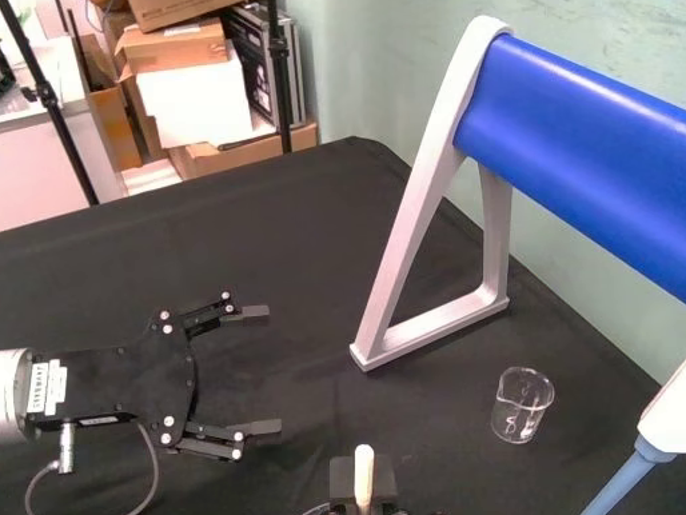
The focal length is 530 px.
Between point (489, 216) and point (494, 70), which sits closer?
point (494, 70)

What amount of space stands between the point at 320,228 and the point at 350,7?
0.850m

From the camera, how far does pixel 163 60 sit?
1512 mm

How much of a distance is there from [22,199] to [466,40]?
107.3cm

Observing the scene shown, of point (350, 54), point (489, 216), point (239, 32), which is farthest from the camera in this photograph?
point (239, 32)

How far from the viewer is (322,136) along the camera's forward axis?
165.5 centimetres

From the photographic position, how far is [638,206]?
249 mm

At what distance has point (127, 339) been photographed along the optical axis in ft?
1.598

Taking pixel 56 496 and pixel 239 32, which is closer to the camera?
pixel 56 496

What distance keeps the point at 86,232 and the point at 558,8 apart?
2.269 feet

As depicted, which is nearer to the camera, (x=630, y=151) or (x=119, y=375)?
(x=630, y=151)

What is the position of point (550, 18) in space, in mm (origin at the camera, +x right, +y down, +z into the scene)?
(294, -339, 763)

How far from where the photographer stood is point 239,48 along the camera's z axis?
1644 mm

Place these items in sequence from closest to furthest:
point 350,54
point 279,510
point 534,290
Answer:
point 279,510 < point 534,290 < point 350,54

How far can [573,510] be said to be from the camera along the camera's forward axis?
0.364 m

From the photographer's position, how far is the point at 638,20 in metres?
0.652

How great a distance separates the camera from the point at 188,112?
5.120 ft

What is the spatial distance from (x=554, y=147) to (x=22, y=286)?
0.530 meters

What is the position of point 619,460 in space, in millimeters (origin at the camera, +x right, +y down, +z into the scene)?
(209, 154, 392)

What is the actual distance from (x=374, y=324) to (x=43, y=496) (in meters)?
0.283

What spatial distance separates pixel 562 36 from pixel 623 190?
597 millimetres

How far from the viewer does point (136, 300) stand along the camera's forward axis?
0.525 meters

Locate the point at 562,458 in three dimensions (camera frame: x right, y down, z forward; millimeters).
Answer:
(167, 153, 394)
